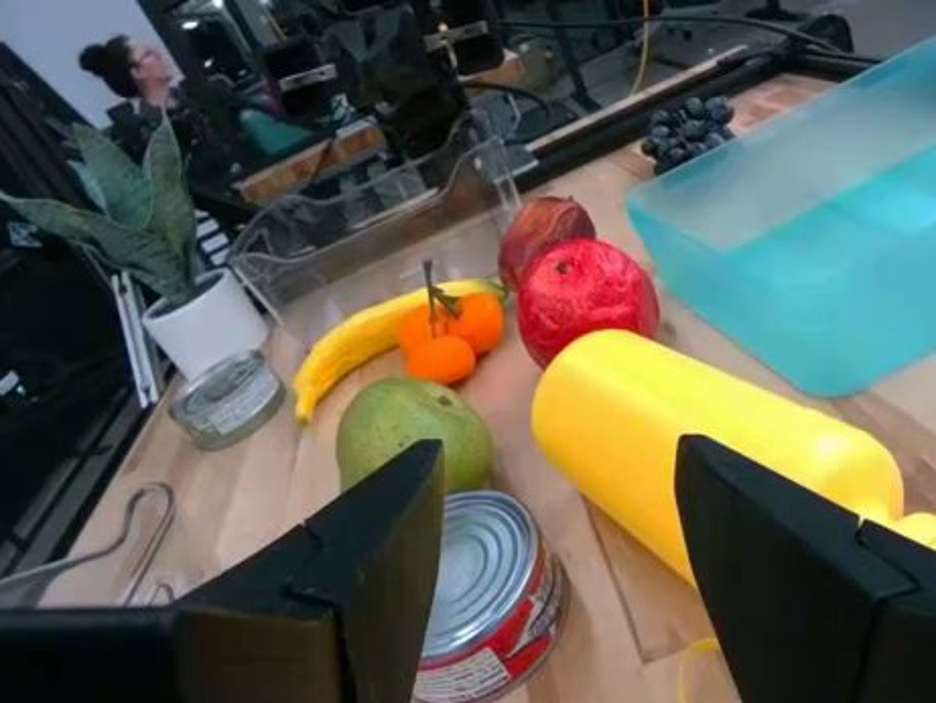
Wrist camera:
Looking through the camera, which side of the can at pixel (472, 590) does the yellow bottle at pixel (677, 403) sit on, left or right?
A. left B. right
B
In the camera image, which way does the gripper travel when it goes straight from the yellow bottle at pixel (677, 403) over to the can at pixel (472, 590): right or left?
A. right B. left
B
